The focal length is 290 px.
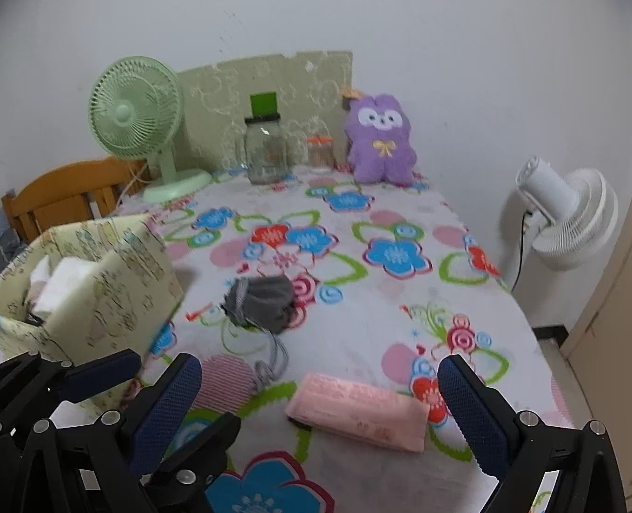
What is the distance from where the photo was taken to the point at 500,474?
50 mm

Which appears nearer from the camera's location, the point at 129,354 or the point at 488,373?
the point at 129,354

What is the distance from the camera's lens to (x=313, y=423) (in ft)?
0.531

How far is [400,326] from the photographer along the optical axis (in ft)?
0.778

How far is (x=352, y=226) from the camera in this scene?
39.3cm

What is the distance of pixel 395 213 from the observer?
1.397ft

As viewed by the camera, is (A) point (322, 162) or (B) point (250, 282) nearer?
(B) point (250, 282)

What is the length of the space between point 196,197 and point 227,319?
0.378 m

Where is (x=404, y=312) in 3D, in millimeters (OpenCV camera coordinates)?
(82, 51, 251)

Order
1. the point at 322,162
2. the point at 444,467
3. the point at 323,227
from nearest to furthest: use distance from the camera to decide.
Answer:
the point at 444,467 < the point at 323,227 < the point at 322,162

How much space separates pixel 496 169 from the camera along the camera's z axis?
0.636 m

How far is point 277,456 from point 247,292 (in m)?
0.132

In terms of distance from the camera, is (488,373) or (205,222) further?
(205,222)

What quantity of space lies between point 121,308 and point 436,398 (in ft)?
0.809

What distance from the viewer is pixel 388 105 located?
0.547m

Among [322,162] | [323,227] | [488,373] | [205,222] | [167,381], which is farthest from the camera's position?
[322,162]

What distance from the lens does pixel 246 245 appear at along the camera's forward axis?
36.5 centimetres

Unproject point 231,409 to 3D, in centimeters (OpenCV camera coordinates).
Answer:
(-6.1, 10.8, 17.6)

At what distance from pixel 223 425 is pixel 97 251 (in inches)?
10.29

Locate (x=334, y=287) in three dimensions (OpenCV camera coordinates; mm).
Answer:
(18, 31, 286)

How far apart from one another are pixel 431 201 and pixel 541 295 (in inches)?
32.18

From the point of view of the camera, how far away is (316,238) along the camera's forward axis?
0.370 meters

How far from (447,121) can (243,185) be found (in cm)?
50.5
